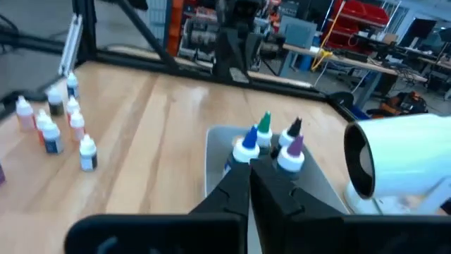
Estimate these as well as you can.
How far is it from the fingertips to the white cap seen at (77, 121) in centimetres? A rough figure will do.

around 30 centimeters

How far is it from the fingertips to the blue-tipped bottle seen at (246, 149) in centimetres? A rough figure will do.

around 14 centimeters

How far is it from the fingertips to the small white-capped bottle seen at (24, 109) in centimetres? A rough figure will do.

around 36 centimeters

How far is it from the fingertips to the grey tray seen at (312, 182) in centimetres? A rough figure will do.

around 19 centimeters

